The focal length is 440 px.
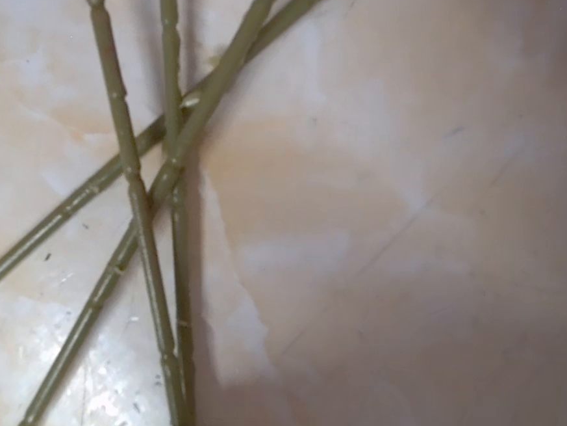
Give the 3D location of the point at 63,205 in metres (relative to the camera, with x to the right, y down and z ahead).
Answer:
(-0.056, -0.002, 0.101)

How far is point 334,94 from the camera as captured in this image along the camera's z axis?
0.342 ft

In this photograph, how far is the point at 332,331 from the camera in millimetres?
105

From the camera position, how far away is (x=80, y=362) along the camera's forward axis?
0.102 metres

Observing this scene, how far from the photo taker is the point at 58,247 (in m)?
0.102

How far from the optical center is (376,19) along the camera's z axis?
105mm

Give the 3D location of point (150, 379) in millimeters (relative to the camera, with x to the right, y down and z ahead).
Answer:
(-33, 39, 103)

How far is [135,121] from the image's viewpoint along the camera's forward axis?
10.3 centimetres

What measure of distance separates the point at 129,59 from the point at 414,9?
65 millimetres

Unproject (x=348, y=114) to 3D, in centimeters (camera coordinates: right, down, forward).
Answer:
(1.3, -2.0, 10.5)

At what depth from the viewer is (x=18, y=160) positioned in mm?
101

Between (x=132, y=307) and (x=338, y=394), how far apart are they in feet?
0.171

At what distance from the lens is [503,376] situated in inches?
4.19

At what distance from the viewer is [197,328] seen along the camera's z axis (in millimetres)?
103

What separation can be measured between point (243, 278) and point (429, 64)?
5.9 centimetres

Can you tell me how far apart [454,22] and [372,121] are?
0.082 ft

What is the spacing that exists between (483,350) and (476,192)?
0.105 ft
